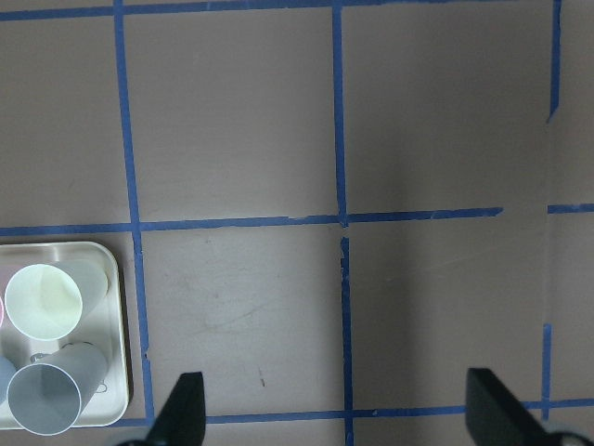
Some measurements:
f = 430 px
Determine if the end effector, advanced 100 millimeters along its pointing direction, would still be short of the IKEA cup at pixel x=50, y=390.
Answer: Yes
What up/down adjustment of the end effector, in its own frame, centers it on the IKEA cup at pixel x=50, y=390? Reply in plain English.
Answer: In the tool frame, the up-or-down offset from the tool line to the IKEA cup at pixel x=50, y=390 is 152 millimeters down.
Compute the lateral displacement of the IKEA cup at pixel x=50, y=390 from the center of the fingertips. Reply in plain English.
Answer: Measured sideways from the fingers, the position of the IKEA cup at pixel x=50, y=390 is 281 millimeters to the left.
